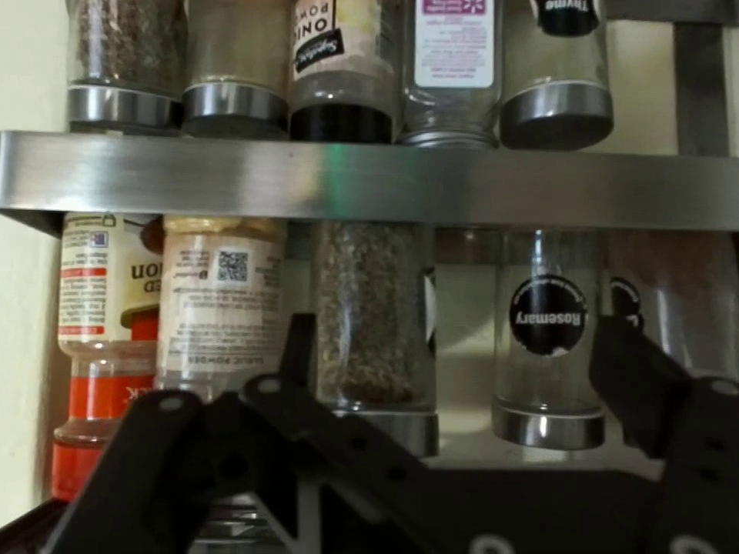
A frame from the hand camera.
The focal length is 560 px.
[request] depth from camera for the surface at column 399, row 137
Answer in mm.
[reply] About 232 mm
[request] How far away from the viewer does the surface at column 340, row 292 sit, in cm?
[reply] About 18.2 cm
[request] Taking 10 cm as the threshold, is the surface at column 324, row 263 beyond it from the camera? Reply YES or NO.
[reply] YES
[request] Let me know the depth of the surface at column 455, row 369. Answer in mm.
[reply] About 260 mm
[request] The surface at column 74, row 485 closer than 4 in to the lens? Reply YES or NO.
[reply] NO
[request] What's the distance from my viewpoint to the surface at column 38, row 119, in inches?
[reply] About 9.3 in
